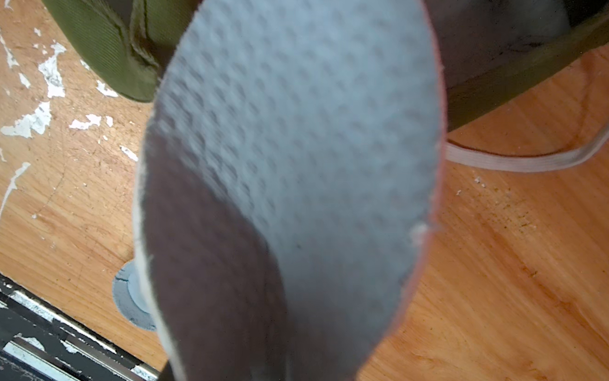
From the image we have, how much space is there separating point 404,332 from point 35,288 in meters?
0.298

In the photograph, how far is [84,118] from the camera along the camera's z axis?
0.181 m

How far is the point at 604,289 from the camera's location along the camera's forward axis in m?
0.295

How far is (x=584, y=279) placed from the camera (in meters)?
0.288

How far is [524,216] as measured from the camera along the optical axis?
25.8 centimetres

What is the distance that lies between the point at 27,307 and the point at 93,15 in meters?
0.229

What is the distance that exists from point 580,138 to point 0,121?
0.389 meters

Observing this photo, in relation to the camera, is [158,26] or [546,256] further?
[546,256]

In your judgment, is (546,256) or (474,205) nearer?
(474,205)

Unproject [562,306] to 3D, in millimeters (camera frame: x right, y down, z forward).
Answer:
(202, 85, 296)

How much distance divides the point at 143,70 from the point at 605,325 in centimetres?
39.5

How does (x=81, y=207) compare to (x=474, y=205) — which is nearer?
(x=81, y=207)

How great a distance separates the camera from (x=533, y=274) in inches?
11.01

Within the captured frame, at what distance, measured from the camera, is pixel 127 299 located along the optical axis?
222mm

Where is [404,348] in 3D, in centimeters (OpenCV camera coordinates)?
(8.1, 12.2, 29.0)

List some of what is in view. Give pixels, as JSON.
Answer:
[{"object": "grey perforated insole", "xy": [291, 108]}]

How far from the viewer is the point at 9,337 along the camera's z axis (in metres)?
0.233

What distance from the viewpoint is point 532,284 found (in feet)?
0.928
